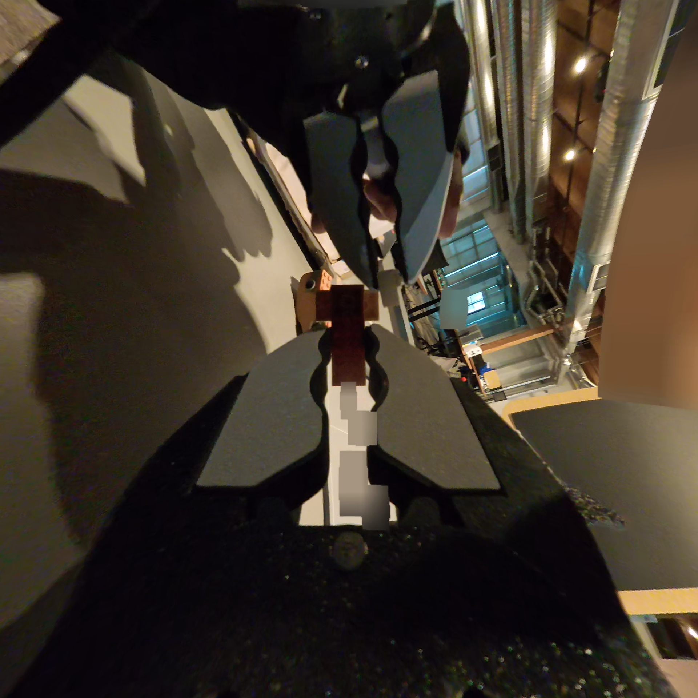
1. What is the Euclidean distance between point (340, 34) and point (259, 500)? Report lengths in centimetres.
20.2
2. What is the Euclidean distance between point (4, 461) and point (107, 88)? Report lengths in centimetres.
22.6
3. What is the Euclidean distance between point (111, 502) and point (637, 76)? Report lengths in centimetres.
350.9
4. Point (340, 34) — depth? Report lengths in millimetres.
142
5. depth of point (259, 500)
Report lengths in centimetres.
6.2
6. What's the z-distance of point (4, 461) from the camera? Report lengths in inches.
3.8
